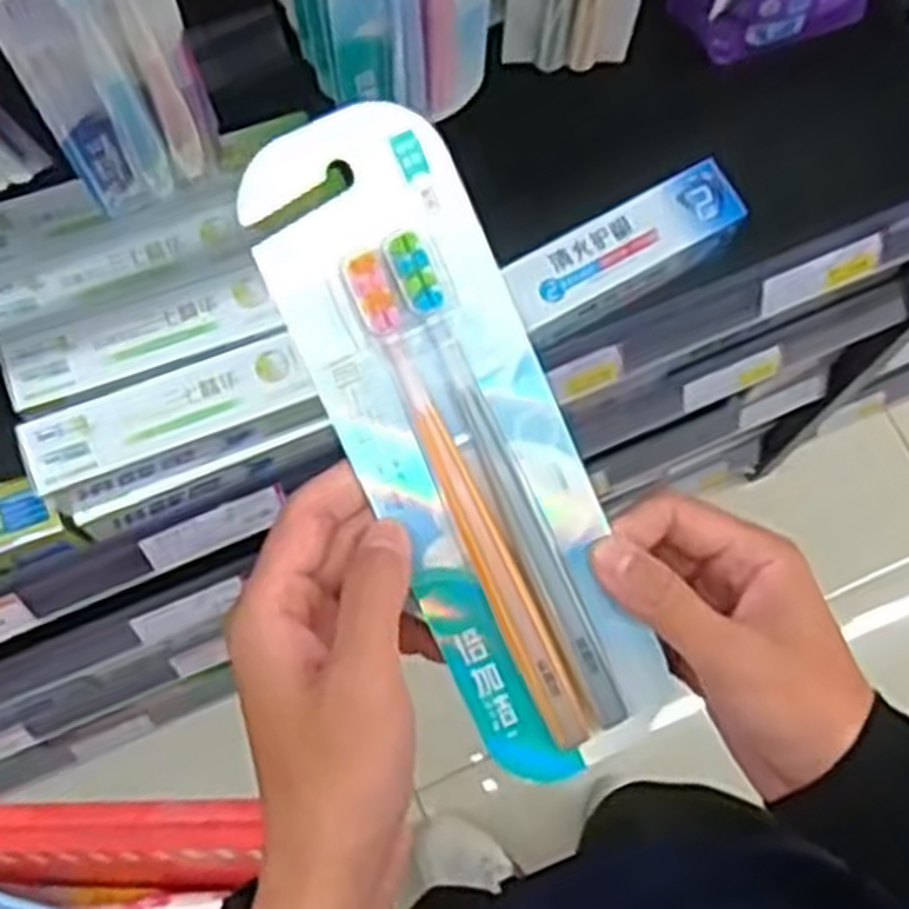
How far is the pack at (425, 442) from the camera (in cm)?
38.6
